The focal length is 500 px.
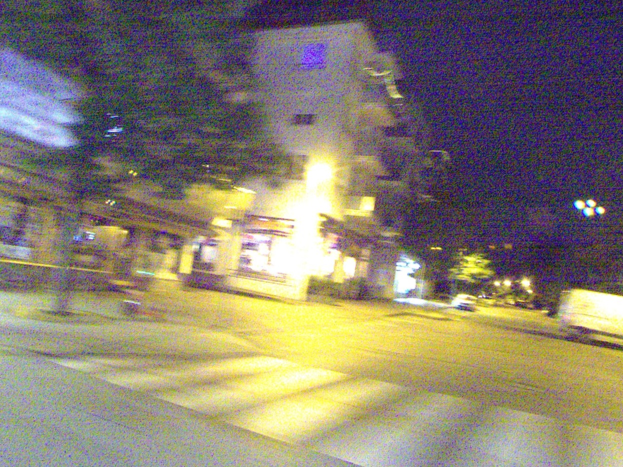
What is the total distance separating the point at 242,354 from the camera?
29.1 ft

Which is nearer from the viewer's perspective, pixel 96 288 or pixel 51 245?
pixel 51 245

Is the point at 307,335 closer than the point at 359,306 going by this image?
Yes

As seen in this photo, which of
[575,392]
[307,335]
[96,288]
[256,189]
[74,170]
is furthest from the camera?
[256,189]

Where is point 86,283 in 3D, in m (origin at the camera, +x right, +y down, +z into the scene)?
(-7.34, 1.57, 15.49)

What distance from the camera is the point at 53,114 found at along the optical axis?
24.4 ft

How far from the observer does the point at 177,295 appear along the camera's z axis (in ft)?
61.9

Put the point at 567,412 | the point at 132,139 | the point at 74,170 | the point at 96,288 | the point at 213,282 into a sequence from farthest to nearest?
1. the point at 213,282
2. the point at 96,288
3. the point at 74,170
4. the point at 132,139
5. the point at 567,412

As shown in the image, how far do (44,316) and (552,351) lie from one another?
16569mm

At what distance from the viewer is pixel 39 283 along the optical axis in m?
13.9

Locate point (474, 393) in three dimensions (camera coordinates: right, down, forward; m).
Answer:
(2.66, 2.53, 8.25)

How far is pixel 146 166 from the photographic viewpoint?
11232 millimetres

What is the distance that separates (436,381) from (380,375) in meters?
1.01

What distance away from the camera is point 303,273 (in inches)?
1008

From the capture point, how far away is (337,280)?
3100 cm

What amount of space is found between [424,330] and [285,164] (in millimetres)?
11099

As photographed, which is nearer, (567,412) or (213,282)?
(567,412)

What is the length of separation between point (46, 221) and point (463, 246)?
23.1 m

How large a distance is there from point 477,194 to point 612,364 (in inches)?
571

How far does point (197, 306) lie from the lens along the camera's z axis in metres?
16.2

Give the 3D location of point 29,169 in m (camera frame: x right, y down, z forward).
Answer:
(-6.10, -1.35, 10.35)

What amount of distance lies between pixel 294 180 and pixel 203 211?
869 cm

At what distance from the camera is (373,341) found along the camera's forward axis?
46.8ft
